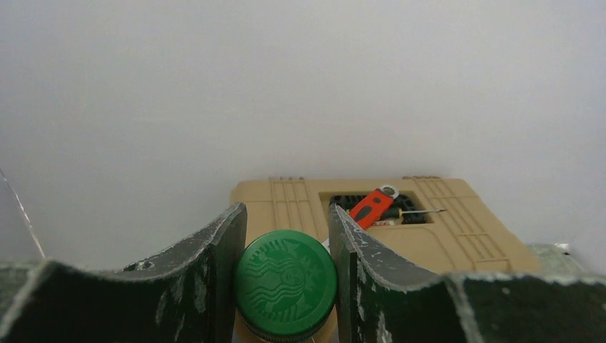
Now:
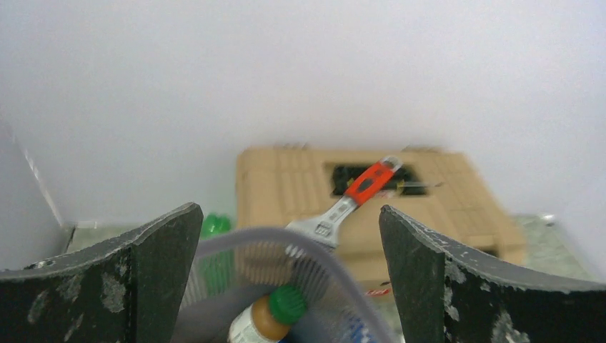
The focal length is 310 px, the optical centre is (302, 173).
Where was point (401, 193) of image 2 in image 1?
[404, 220]
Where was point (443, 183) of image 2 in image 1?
[446, 209]
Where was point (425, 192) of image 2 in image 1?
[428, 219]
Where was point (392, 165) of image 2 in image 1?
[392, 191]
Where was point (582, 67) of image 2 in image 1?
[573, 88]
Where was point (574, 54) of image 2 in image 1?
[562, 75]
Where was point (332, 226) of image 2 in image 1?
hidden
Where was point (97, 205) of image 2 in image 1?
[88, 246]
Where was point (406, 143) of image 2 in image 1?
[405, 170]
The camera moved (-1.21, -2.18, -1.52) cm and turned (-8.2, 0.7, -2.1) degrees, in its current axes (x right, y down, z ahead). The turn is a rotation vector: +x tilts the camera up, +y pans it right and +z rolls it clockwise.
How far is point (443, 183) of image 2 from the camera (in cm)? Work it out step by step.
Match in image 1: (446, 209)
Lens distortion: small
Without the rotation = (446, 209) rotated by (8.2, -0.7, 2.1) degrees = (440, 170)
Shift in y = 170 - 183 = -13 px
Pixels from centre = 170 - 173 = -3 px
Depth = (focal length * move down - pixels from centre * move ahead) / shift = (310 * (-2.18) - (-3) * (-1.52)) / (-13) = (-675.8 - 4.56) / (-13) = -680.36 / (-13) = 52.3 cm
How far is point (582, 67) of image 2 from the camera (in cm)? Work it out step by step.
Match in image 1: (573, 88)
Lens distortion: small
Without the rotation = (573, 88) rotated by (8.2, -0.7, 2.1) degrees = (583, 50)
Shift in y = 50 - 67 = -17 px
Pixels from centre = 50 - 173 = -123 px
Depth = (focal length * move down - pixels from centre * move ahead) / shift = (310 * (-2.18) - (-123) * (-1.52)) / (-17) = (-675.8 - 186.96) / (-17) = -862.76 / (-17) = 50.8 cm
